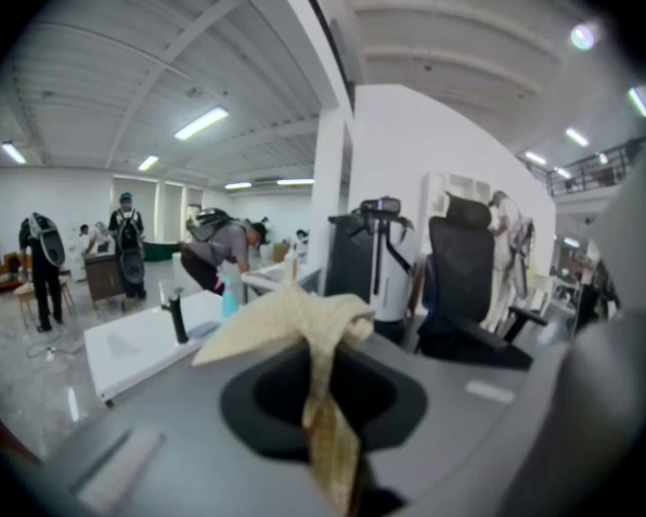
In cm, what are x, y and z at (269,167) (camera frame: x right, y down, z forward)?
(-151.4, -260.8, 415.5)

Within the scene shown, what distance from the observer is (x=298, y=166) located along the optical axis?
13.226 feet

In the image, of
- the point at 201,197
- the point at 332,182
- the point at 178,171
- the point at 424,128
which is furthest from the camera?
the point at 201,197

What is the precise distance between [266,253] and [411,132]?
17.196 feet

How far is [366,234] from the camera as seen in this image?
3.823ft

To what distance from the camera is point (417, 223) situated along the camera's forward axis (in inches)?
87.96

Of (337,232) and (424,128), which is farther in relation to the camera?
(424,128)

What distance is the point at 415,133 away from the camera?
2055 mm

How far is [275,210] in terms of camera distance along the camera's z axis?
554.6 cm

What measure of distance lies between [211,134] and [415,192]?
3719 millimetres

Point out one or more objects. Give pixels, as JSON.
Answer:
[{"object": "cloth", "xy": [293, 315]}]

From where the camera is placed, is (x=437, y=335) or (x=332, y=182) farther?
(x=332, y=182)

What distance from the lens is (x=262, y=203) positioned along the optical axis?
562.9 cm

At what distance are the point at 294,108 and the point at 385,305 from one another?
270.8 centimetres

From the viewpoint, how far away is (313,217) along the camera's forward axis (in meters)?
1.725

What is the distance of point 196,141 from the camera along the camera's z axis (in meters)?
2.343

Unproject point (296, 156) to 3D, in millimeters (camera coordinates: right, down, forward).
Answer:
(-622, -2454, 3508)

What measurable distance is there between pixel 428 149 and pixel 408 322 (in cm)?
256.4
